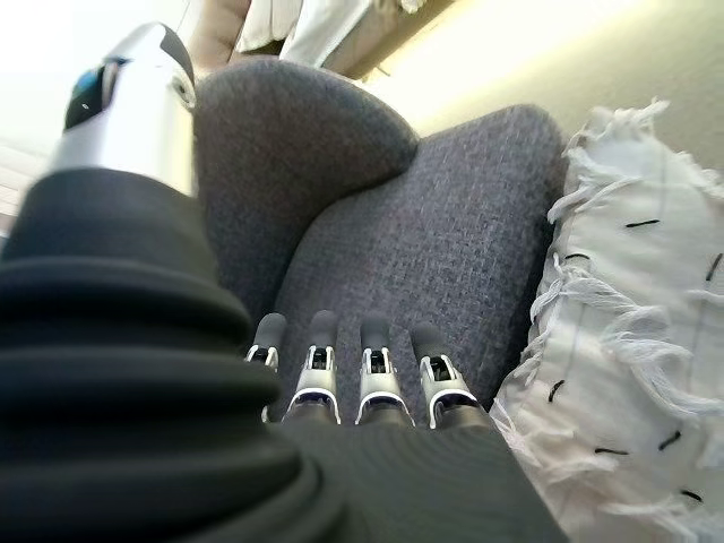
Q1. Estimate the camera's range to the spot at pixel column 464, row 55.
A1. 1.197 m

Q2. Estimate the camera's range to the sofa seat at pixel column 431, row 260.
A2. 0.433 m

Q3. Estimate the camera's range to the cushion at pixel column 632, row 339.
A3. 0.291 m

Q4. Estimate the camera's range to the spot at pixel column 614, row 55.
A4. 0.750 m

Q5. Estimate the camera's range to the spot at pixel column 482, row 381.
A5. 0.373 m

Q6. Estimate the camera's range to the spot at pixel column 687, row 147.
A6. 0.592 m

